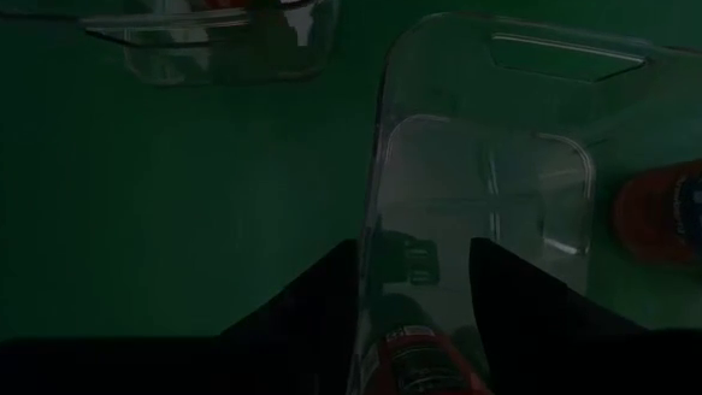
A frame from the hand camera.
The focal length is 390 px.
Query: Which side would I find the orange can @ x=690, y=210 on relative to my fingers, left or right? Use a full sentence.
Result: The orange can @ x=690, y=210 lies to the gripper's right.
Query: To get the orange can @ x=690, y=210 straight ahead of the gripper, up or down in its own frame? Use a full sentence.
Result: To aim directly at the orange can @ x=690, y=210, the end effector must shift, in its own frame, down.
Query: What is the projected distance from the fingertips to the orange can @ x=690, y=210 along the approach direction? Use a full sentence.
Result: Moving straight along its axis, the tool tip reaches the level of the orange can @ x=690, y=210 after 9.6 cm.
